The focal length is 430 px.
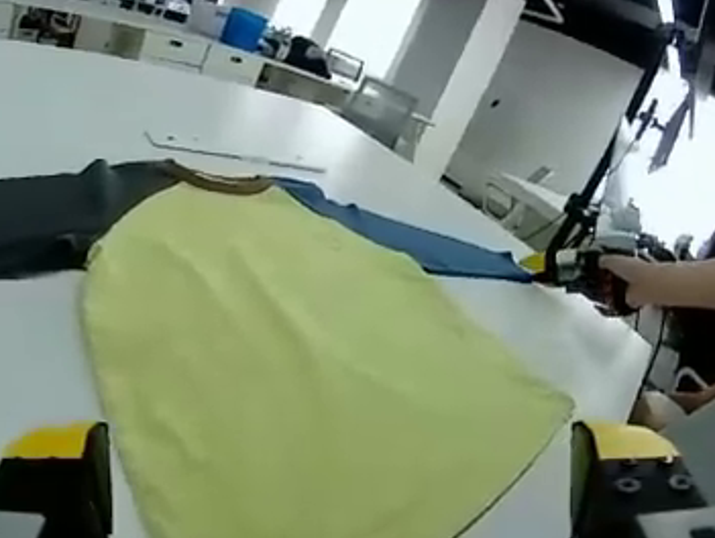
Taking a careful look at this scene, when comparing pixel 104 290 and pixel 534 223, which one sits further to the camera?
pixel 534 223

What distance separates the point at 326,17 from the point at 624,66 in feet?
13.489

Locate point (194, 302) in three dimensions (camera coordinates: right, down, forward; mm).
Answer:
(-109, 23, 274)

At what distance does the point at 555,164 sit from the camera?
14.462 feet

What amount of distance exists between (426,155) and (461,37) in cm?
132.2

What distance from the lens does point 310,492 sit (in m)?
0.193

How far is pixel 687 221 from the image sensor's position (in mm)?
3174

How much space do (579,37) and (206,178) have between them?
524.7 cm

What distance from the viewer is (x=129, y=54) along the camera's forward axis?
6.394 feet

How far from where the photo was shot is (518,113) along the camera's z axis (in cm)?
460.5

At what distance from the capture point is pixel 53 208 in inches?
11.01

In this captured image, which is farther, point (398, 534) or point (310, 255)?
point (310, 255)

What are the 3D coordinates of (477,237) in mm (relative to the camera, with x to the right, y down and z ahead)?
(212, -54, 735)

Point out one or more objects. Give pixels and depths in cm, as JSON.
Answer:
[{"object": "shirt", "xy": [276, 380], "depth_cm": 25.0}]

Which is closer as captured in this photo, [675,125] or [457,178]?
[675,125]

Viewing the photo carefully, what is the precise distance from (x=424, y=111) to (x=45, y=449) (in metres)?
4.482

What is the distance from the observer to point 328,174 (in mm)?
678

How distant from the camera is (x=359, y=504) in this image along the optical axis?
0.652 ft
